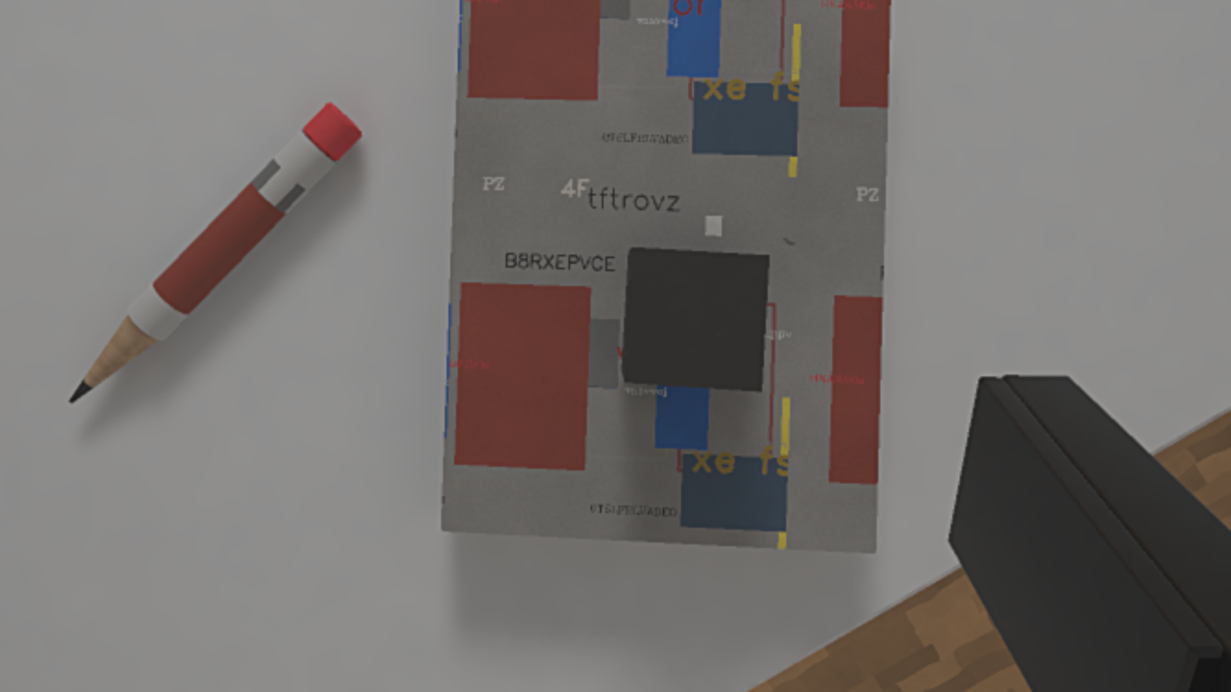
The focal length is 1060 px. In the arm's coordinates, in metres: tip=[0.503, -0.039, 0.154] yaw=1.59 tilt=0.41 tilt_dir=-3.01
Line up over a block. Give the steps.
Block: pixel (694, 318)
Going straight down, the gripper lands at: (544, 330)
Offset right in the picture ≈ 0.044 m
Offset up in the picture ≈ 0.006 m
Picture right, in the arm's axes = (cos(yaw), sin(yaw)) = (cos(1.59), sin(1.59)) = (-0.019, 1.000)
Picture up, in the arm's axes = (-sin(yaw), cos(yaw)) = (-1.000, -0.019)
Move = offset right × picture right + offset up × picture up = 0.044 × (-0.019, 1.000) + 0.006 × (-1.000, -0.019) = (-0.007, 0.044) m
Goal = tip + move = (0.503, -0.039) + (-0.007, 0.044) = (0.496, 0.005) m
Length of the move = √((-0.007)² + 0.044²) = 0.045 m
Lined up already (within 0.02 m)? 0.045 ≥ 0.02, so no
